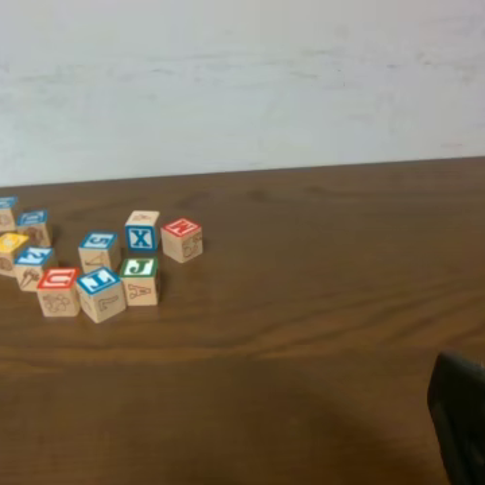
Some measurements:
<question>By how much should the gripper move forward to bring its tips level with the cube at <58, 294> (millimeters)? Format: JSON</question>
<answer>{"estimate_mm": 237}</answer>
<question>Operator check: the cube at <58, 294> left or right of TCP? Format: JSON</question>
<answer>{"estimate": "left"}</answer>
